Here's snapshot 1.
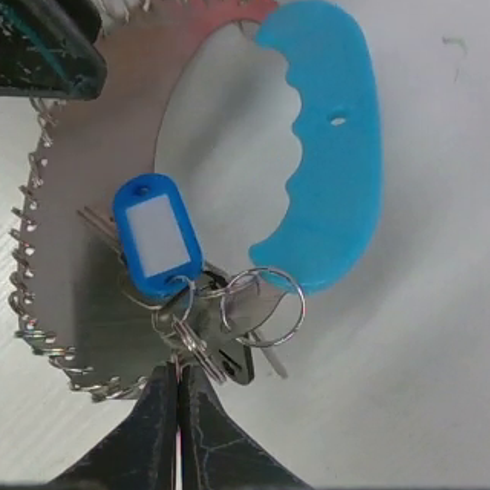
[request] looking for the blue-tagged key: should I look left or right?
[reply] left
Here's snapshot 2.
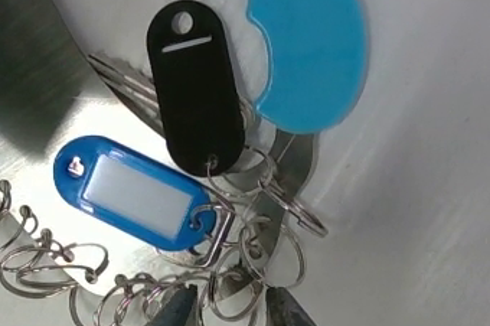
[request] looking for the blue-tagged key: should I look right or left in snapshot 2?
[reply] left
